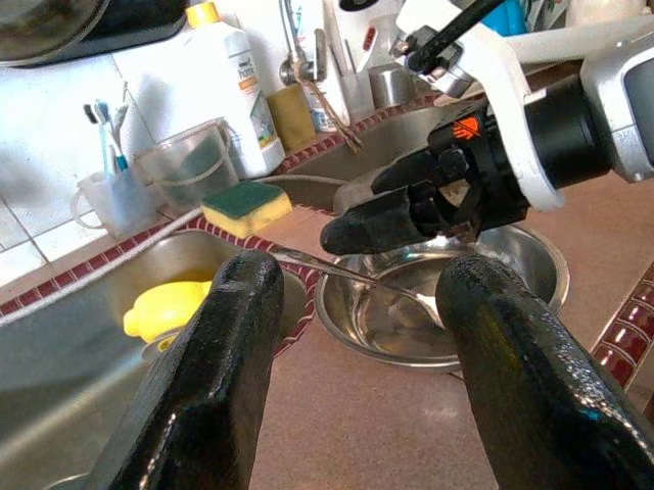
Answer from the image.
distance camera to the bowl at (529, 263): 25.6 centimetres
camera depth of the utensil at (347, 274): 28.6 centimetres
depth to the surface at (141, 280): 51.0 centimetres
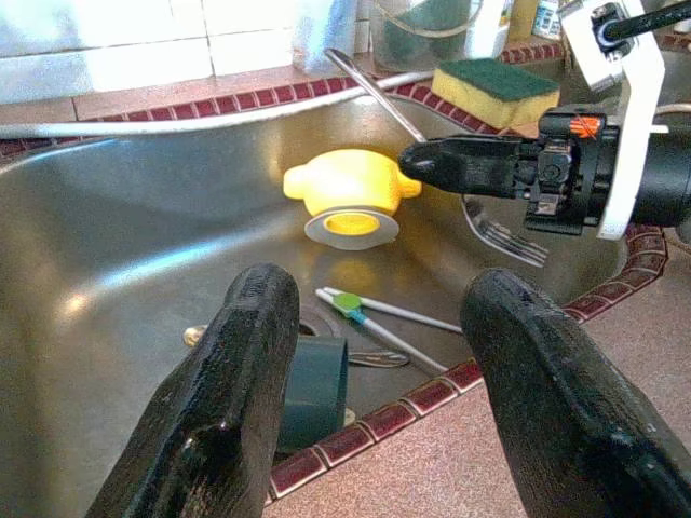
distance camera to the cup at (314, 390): 26.9 centimetres
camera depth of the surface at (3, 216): 31.1 centimetres
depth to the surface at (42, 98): 38.2 centimetres
